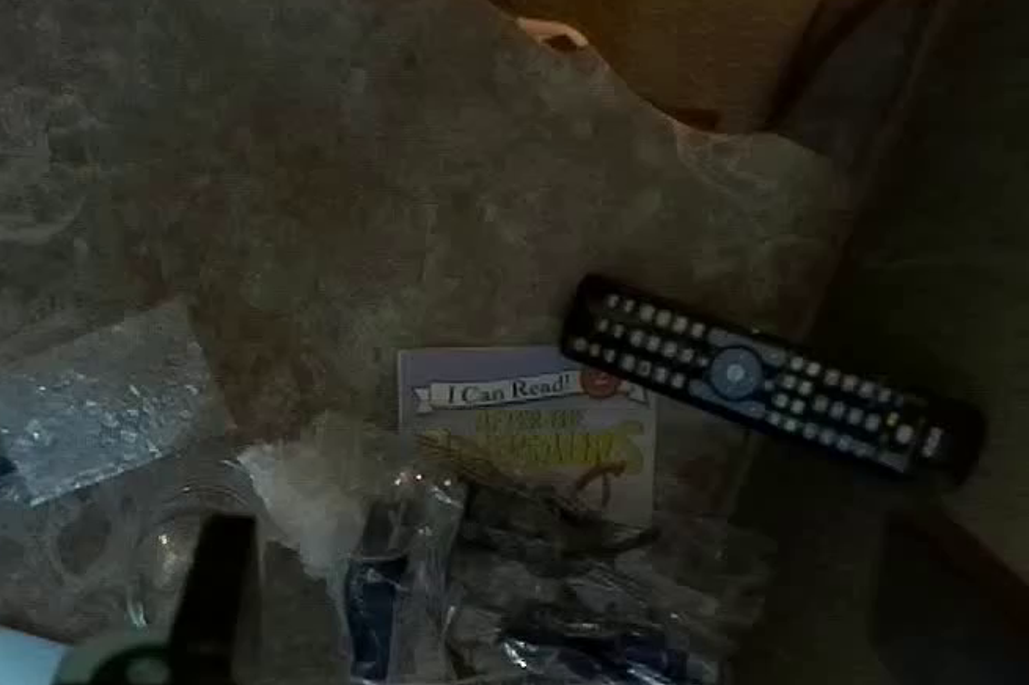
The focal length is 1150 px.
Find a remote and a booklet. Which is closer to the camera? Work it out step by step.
Remote: pixel (772, 380), depth ≈ 58.3 cm
Booklet: pixel (538, 404), depth ≈ 67.4 cm
Depths: 58.3 < 67.4
Answer: remote
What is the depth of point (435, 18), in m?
0.624
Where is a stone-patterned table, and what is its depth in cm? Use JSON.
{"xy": [289, 179], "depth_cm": 64.2}
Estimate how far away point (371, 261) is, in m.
0.655
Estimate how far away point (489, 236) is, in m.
0.655
